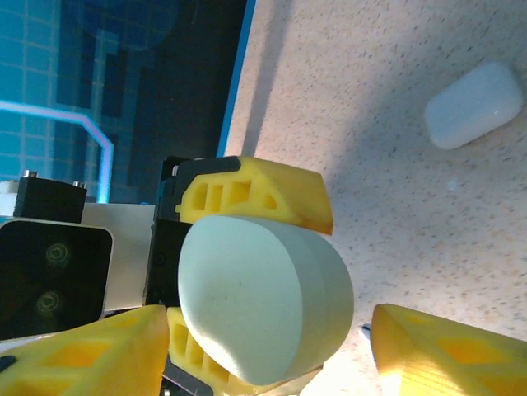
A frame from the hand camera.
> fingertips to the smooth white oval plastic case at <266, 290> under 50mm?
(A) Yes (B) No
(A) Yes
